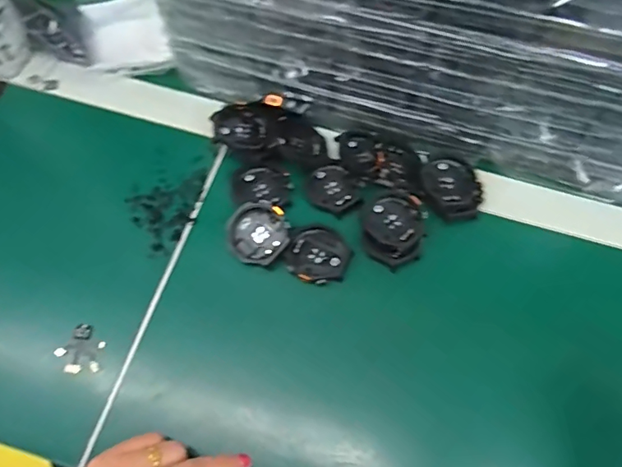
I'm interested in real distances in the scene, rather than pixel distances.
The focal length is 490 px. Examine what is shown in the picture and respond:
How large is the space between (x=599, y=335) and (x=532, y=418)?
102mm

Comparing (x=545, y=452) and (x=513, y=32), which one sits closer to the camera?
(x=513, y=32)

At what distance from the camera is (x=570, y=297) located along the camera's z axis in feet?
1.546

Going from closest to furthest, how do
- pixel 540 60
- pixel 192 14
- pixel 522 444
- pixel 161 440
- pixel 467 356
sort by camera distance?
pixel 161 440, pixel 540 60, pixel 192 14, pixel 522 444, pixel 467 356

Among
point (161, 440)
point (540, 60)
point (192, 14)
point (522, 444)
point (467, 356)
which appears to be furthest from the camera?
point (467, 356)

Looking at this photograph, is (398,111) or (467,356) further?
(467,356)

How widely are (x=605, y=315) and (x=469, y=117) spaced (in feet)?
0.760

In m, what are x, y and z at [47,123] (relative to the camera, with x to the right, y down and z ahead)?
(-0.235, -0.097, 0.445)

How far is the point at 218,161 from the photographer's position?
0.435 m

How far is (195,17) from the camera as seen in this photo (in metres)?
0.409

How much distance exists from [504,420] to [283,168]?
1.070 ft

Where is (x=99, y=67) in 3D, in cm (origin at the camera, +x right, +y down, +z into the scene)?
(-20.1, -15.7, 47.7)

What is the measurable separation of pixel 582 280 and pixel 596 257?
0.084 feet

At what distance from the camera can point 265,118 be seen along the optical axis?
1.411 ft

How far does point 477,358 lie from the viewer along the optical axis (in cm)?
49.9

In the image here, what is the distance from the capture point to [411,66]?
1.248 ft

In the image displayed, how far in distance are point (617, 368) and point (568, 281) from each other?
90 millimetres

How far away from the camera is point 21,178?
1.418 feet

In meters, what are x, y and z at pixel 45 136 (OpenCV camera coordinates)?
(-0.236, -0.086, 0.444)

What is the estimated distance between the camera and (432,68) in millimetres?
373

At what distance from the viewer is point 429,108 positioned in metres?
0.413

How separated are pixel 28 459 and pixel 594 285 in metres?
0.497

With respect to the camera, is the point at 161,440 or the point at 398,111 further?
the point at 398,111
